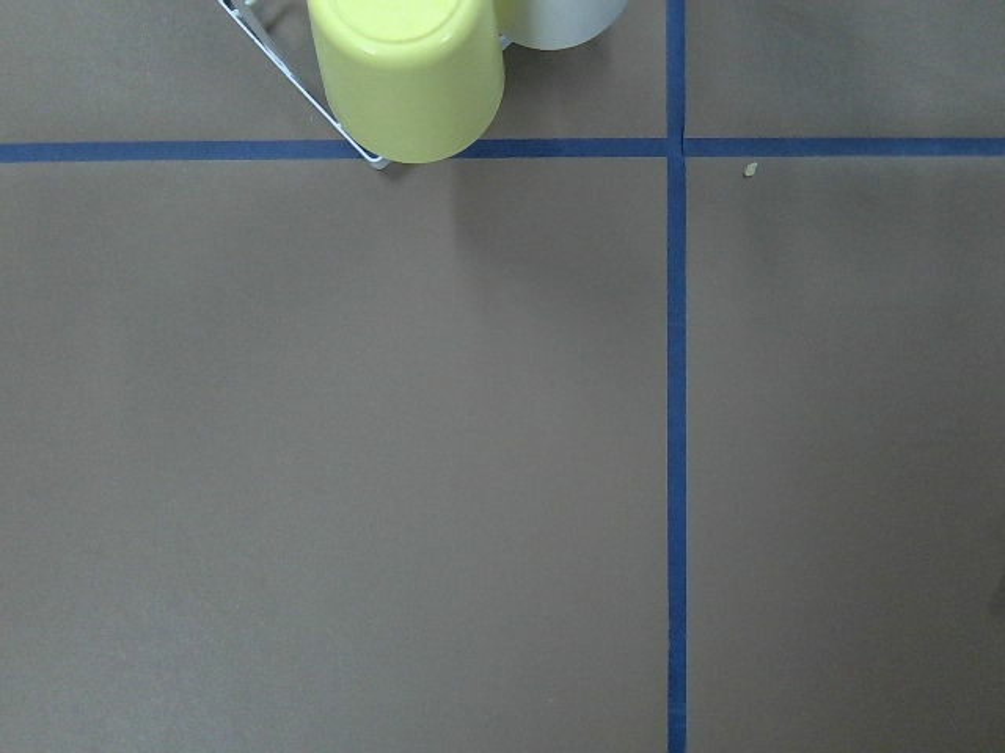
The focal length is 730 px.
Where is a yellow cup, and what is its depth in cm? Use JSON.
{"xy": [413, 74], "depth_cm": 23.6}
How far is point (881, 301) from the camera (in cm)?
38.9
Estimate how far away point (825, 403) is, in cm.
39.0
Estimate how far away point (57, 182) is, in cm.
38.5
